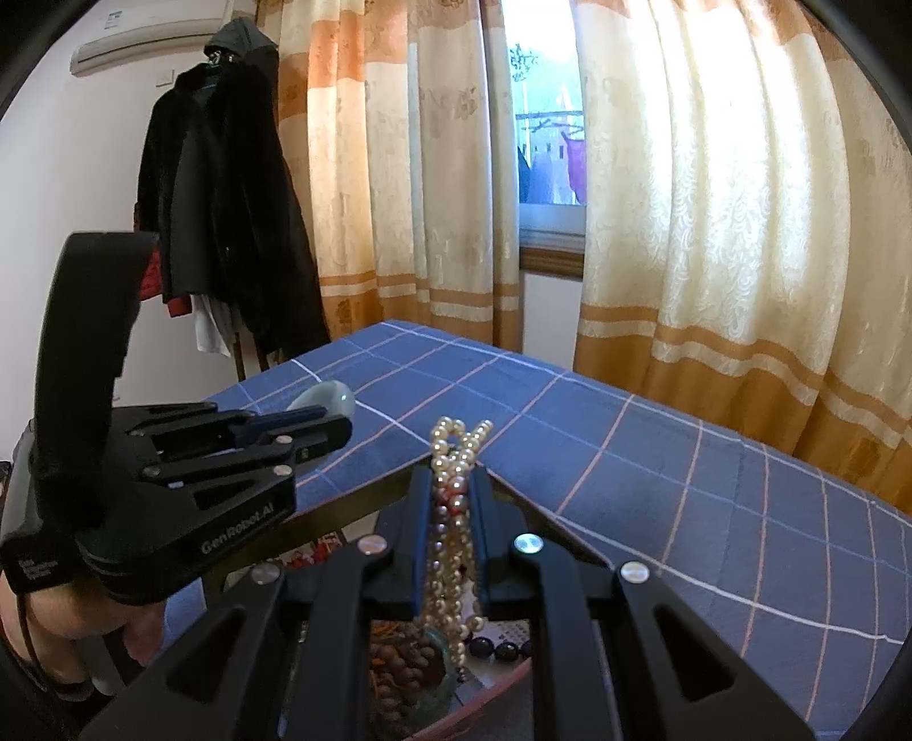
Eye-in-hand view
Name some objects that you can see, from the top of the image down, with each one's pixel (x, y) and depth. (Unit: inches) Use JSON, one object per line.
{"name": "beige curtain", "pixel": [395, 122], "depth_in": 28.9}
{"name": "black coat", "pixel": [215, 184], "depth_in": 26.2}
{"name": "open jewelry box", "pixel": [352, 516], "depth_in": 8.8}
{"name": "black bead bracelet", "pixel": [480, 647], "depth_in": 5.9}

